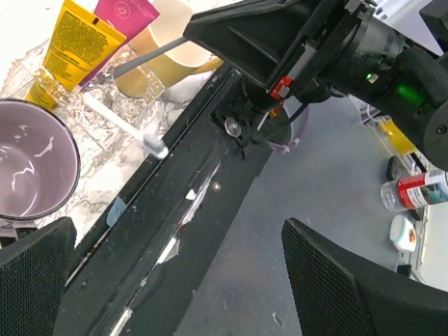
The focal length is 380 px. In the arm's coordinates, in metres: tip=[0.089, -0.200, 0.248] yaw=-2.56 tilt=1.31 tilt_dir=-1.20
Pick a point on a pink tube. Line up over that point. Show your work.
Pink tube: at (126, 8)
Going straight down, the gripper lands at: (22, 278)
Error right in the picture ≈ 0.012 m
Error up in the picture ≈ 0.195 m
Picture right, in the arm's axes = (cos(yaw), sin(yaw)) = (cos(-2.56), sin(-2.56)) = (-0.836, -0.549)
Picture up, in the arm's axes = (-sin(yaw), cos(yaw)) = (0.549, -0.836)
Move = error right × picture right + error up × picture up = 0.012 × (-0.836, -0.549) + 0.195 × (0.549, -0.836) = (0.097, -0.170) m
Target = tip + move = (0.089, -0.200) + (0.097, -0.170) = (0.186, -0.370) m
Length of the move = √(0.097² + (-0.170)²) = 0.196 m
Lined up before moving (within 0.02 m)? 0.196 ≥ 0.02, so no
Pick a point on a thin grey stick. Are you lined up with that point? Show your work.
Thin grey stick: at (154, 50)
Going straight down, the gripper lands at: (22, 278)
Error right in the picture ≈ 0.058 m
Error up in the picture ≈ 0.198 m
Picture right, in the arm's axes = (cos(yaw), sin(yaw)) = (cos(-2.56), sin(-2.56)) = (-0.836, -0.549)
Picture up, in the arm's axes = (-sin(yaw), cos(yaw)) = (0.549, -0.836)
Move = error right × picture right + error up × picture up = 0.058 × (-0.836, -0.549) + 0.198 × (0.549, -0.836) = (0.060, -0.197) m
Target = tip + move = (0.089, -0.200) + (0.060, -0.197) = (0.149, -0.397) m
Length of the move = √(0.060² + (-0.197)²) = 0.206 m
Lined up (within 0.02 m)? 0.206 ≥ 0.02, so no
